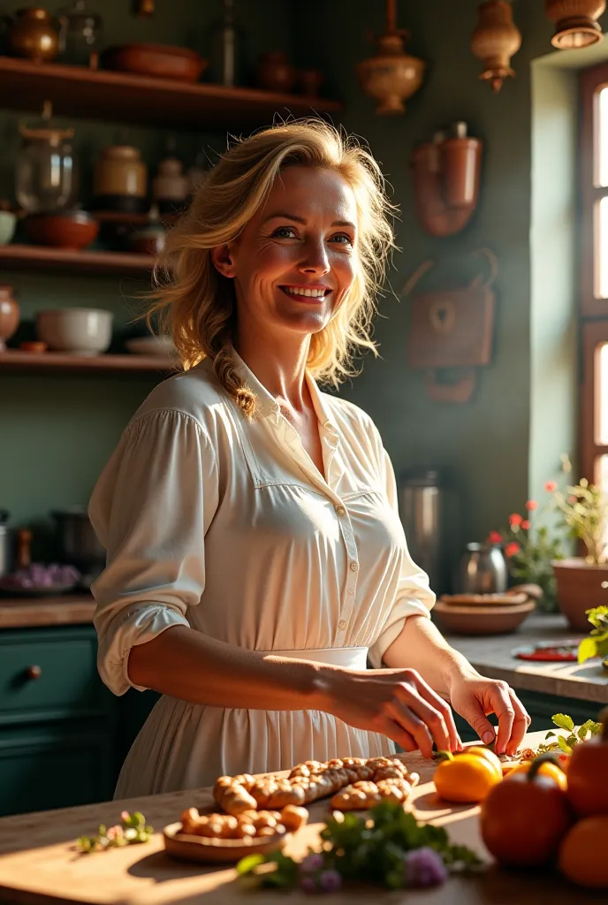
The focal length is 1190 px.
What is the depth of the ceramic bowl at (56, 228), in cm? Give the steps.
Opposite edges: (24, 231), (98, 227)
Real span ≈ 23.2 cm
Span in pixels = sqrt((98 - 24)^2 + (231 - 227)^2) = 74 px
Depth = focal length * real span / span in pixels = 1190 * 23.2 / 74 = 373.1 cm
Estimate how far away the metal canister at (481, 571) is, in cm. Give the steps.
Opposite edges: (484, 543), (484, 594)
Real span ≈ 13.5 cm
Span in pixels = 594 - 543 = 51 px
Depth = focal length * real span / span in pixels = 1190 * 13.5 / 51 = 315.0 cm
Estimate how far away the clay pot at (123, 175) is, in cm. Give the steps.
Opposite edges: (120, 145), (120, 212)
Real span ≈ 22.0 cm
Span in pixels = 212 - 145 = 67 px
Depth = focal length * real span / span in pixels = 1190 * 22.0 / 67 = 390.7 cm
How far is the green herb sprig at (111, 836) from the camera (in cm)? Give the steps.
Opposite edges: (75, 846), (153, 830)
Real span ≈ 7.8 cm
Span in pixels = sqrt((153 - 75)^2 + (846 - 830)^2) = 80 px
Depth = focal length * real span / span in pixels = 1190 * 7.8 / 80 = 116.0 cm
